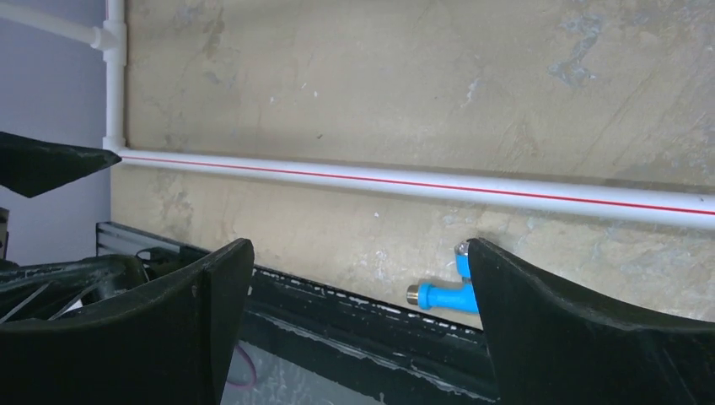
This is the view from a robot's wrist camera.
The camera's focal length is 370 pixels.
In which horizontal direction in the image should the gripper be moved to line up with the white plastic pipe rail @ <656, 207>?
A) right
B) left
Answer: A) right
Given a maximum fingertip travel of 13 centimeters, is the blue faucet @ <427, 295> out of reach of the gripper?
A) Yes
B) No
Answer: A) Yes
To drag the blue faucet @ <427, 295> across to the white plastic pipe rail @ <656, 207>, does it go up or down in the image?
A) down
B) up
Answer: B) up
